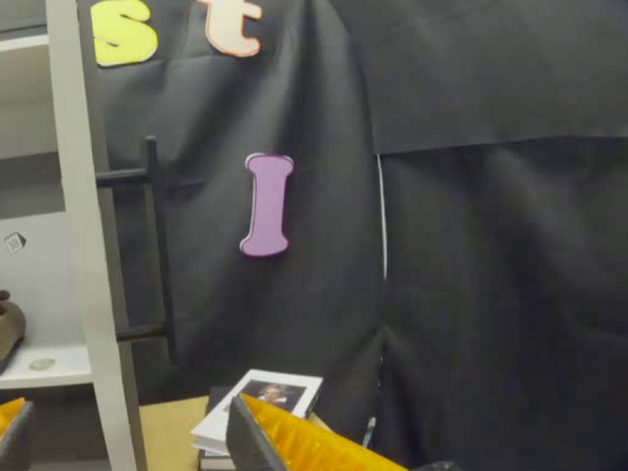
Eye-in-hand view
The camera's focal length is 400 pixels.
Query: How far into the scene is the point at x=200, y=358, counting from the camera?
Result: That's 39.1 in.
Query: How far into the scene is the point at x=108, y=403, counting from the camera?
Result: That's 6.5 in.
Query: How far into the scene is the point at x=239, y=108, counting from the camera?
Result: That's 39.5 in.
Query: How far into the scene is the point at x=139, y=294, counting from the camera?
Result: That's 35.5 in.
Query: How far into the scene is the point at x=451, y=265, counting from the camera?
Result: That's 40.4 in.
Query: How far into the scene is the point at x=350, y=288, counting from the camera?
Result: That's 46.7 in.
